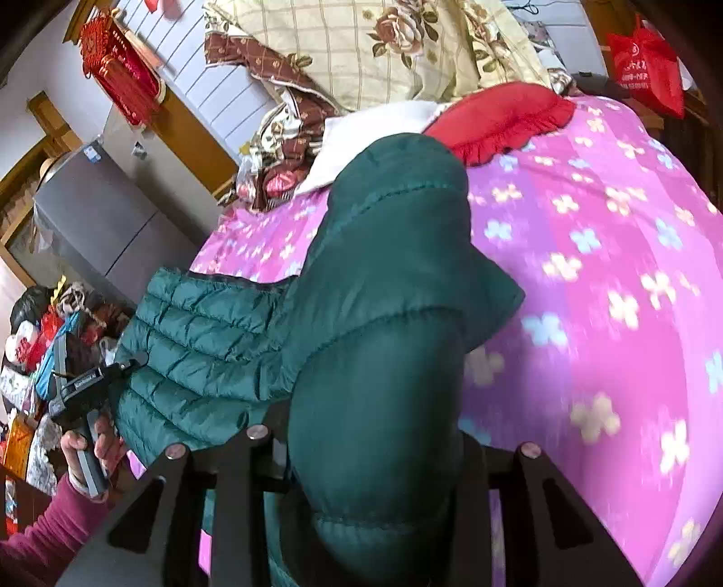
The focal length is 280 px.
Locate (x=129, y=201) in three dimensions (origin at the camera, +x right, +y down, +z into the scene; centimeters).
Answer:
(-126.1, -61.4, 112.3)

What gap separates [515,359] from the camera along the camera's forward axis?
0.672ft

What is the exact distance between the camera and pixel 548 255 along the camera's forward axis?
0.785 ft

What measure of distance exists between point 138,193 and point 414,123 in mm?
1557

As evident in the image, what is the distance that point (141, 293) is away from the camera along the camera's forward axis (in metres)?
1.214

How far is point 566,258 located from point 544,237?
0.043 meters

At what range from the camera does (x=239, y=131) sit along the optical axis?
1.089m

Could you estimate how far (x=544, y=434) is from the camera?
15.5 cm

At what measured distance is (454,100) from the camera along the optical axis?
672 mm

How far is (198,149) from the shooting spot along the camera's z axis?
1175mm

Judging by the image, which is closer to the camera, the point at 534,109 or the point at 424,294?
the point at 424,294

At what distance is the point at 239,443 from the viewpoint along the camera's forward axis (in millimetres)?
72

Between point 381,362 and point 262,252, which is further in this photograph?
point 262,252

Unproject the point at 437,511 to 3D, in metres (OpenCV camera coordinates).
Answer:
(0.021, 0.048, 0.050)

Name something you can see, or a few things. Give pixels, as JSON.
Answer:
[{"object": "pink cover", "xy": [610, 271]}, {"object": "grey fridge", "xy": [104, 217]}]

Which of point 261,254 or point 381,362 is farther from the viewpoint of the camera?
point 261,254

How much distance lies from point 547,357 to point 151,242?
1.758 metres

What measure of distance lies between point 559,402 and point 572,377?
0.025 metres
